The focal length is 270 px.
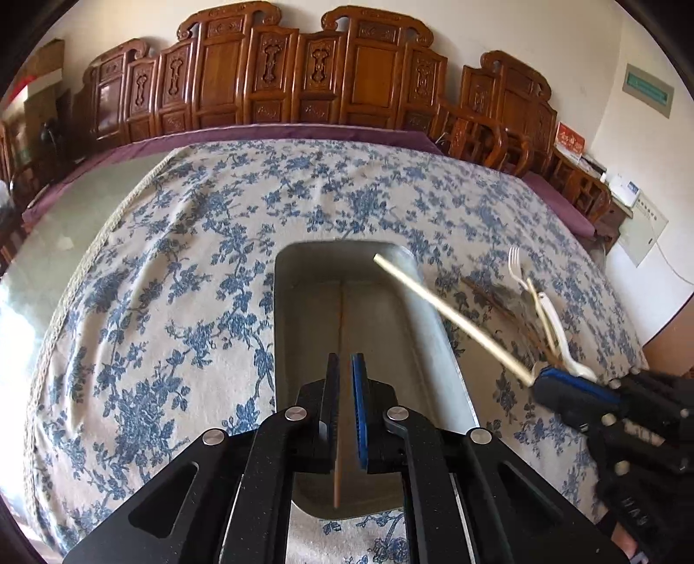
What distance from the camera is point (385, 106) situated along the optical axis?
39.38 inches

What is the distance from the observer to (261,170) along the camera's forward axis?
0.422 m

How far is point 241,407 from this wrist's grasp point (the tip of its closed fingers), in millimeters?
109

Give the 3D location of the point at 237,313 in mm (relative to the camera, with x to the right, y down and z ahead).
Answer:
(-103, 17, 235)

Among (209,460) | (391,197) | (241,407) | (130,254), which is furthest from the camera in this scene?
(391,197)

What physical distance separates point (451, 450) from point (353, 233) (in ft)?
0.964

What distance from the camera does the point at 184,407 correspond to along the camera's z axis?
0.565ft

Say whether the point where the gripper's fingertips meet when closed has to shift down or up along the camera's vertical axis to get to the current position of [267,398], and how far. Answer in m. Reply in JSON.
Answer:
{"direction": "down", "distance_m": 0.046}

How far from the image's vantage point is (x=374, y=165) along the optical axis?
0.487 metres

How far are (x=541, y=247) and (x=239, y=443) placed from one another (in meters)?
0.543

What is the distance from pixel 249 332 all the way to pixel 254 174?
31.6 cm

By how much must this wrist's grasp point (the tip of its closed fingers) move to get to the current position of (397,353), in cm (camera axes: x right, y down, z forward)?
(4.6, 1.7, 10.1)

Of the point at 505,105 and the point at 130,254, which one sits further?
the point at 505,105

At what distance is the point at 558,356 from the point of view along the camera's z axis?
237mm

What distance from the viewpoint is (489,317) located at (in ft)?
0.898

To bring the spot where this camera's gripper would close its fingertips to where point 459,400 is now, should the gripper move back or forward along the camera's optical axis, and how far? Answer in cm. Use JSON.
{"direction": "forward", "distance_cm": 3.1}

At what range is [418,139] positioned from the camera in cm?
100.9

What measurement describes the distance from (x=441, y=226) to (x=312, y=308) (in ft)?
0.801

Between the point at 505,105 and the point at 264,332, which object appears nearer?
the point at 264,332

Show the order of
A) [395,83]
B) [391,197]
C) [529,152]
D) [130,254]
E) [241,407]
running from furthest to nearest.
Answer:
1. [395,83]
2. [529,152]
3. [391,197]
4. [130,254]
5. [241,407]

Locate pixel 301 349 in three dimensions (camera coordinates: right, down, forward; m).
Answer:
(-0.039, 0.046, 0.221)

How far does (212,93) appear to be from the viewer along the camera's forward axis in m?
0.855

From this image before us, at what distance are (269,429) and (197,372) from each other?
6.27 inches

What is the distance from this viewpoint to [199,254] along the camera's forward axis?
27.7 cm

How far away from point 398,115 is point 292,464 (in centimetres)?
134.2

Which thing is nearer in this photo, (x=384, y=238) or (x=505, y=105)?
(x=384, y=238)

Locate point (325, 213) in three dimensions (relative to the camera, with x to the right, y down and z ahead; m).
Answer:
(-0.029, -0.111, 0.350)
